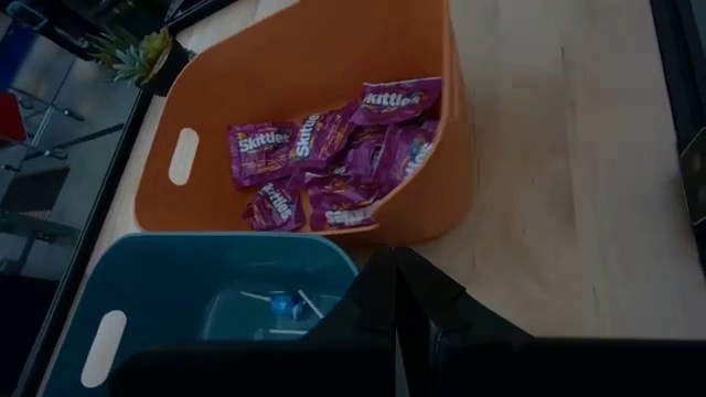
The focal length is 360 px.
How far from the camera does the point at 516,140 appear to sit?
274mm

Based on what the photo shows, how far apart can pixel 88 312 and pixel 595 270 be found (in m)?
0.386

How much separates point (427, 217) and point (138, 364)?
0.679ft

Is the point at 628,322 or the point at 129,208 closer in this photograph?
the point at 628,322

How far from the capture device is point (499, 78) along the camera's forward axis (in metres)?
0.301

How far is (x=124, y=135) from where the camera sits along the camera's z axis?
630 millimetres

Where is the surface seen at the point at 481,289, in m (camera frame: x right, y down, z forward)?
(0.088, 0.061, 0.249)

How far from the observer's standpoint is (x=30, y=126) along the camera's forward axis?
3232mm

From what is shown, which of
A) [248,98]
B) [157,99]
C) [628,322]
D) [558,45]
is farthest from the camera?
[157,99]

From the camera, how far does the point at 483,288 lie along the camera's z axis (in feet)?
0.814

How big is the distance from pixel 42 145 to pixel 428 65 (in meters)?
4.185

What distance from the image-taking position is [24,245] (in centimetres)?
247.0

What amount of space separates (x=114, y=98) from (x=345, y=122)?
356.8 cm

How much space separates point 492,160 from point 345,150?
0.128m

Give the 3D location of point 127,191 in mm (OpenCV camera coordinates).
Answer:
(-375, -17, 583)

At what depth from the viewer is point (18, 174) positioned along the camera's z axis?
3510mm

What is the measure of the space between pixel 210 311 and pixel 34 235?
2.877 m

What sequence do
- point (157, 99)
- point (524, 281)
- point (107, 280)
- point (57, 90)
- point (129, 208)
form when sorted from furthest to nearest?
1. point (57, 90)
2. point (157, 99)
3. point (129, 208)
4. point (107, 280)
5. point (524, 281)

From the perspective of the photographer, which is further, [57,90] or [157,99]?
[57,90]

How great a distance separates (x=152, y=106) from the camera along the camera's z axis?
652 mm

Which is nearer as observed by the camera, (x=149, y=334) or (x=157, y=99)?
(x=149, y=334)

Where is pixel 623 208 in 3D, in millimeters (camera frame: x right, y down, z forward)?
(169, 4, 222)

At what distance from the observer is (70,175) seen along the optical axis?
2.970m
